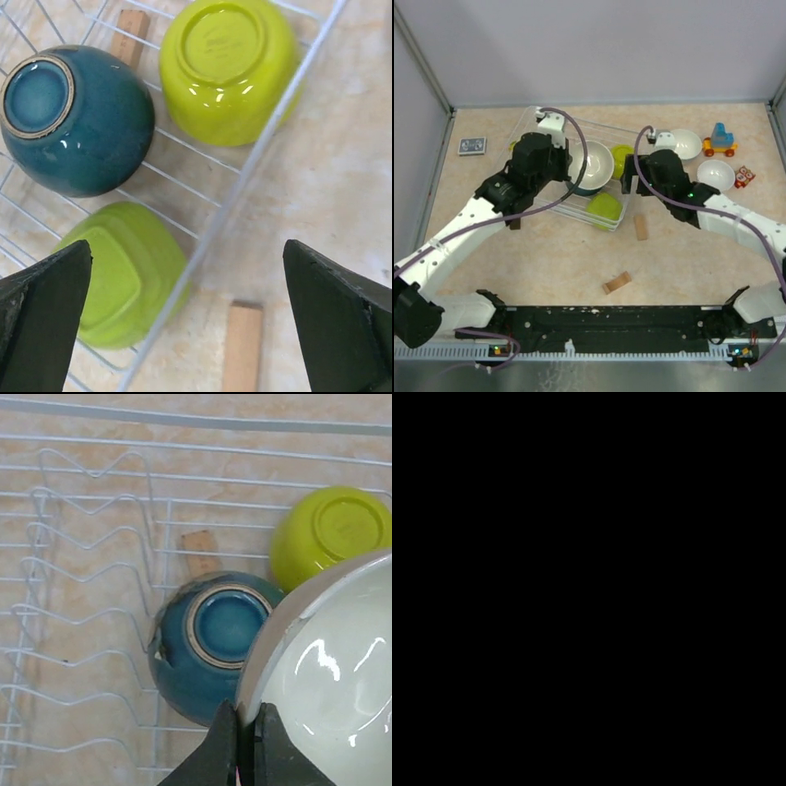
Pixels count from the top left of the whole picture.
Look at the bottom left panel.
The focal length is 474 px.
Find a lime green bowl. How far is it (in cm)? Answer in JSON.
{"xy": [334, 528], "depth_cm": 36.8}
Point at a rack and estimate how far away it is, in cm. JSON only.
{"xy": [141, 413], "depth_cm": 46.4}
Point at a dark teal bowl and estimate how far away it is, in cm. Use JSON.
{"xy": [205, 649], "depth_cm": 31.0}
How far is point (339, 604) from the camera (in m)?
0.173
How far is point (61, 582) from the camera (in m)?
0.414
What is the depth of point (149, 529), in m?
0.435
